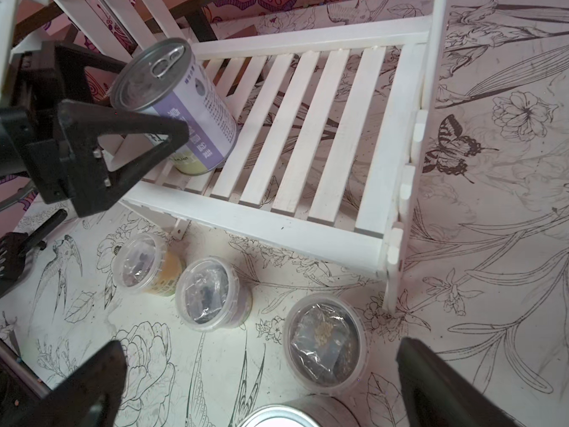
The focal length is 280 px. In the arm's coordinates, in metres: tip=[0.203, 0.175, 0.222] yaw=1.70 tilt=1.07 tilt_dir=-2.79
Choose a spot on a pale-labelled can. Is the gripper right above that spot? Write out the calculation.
Pale-labelled can: pixel (191, 115)
Going straight down, the gripper lands at: (340, 376)
Offset right in the picture ≈ -0.071 m
Offset up in the picture ≈ 0.158 m
Picture right, in the arm's axes = (cos(yaw), sin(yaw)) = (cos(1.70), sin(1.70)) = (-0.129, 0.992)
Picture up, in the arm's axes = (-sin(yaw), cos(yaw)) = (-0.992, -0.129)
Move = offset right × picture right + offset up × picture up = -0.071 × (-0.129, 0.992) + 0.158 × (-0.992, -0.129) = (-0.148, -0.091) m
New position = tip + move = (0.203, 0.175) + (-0.148, -0.091) = (0.055, 0.084) m
Distance to move = √((-0.148)² + (-0.091)²) = 0.174 m
Lined up (within 0.02 m)? 0.174 ≥ 0.02, so no
